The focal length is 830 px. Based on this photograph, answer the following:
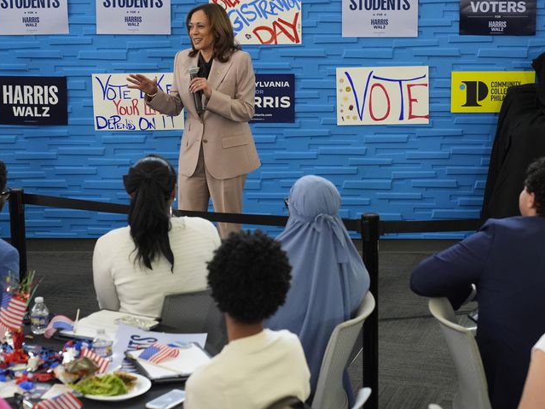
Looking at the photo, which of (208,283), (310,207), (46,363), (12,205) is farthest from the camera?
(12,205)

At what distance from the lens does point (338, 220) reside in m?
2.82

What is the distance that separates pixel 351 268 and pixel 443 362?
5.55 feet

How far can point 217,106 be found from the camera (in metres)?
4.43

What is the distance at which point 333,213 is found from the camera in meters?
2.82

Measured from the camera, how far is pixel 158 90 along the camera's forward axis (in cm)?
460

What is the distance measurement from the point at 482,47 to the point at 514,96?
0.48 m

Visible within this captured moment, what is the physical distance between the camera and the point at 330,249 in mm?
2758

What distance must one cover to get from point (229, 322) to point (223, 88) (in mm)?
2774

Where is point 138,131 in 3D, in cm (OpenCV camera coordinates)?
(-101, -54, 620)

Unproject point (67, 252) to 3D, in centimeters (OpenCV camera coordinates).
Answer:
(-159, 37, 641)

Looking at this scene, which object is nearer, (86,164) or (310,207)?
(310,207)

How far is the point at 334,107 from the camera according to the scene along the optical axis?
20.2 feet

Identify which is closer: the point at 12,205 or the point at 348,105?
the point at 12,205

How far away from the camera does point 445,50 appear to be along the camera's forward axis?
20.0ft

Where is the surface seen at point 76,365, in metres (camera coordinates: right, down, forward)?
(-0.53, 0.44, 2.24)

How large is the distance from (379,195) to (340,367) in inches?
148

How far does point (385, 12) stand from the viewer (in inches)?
239

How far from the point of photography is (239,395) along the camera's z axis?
1807 millimetres

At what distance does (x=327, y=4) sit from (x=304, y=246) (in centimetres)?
371

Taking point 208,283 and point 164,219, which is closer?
point 208,283

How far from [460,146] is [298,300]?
381 cm

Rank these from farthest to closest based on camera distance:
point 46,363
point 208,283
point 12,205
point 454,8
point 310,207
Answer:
1. point 454,8
2. point 12,205
3. point 310,207
4. point 46,363
5. point 208,283
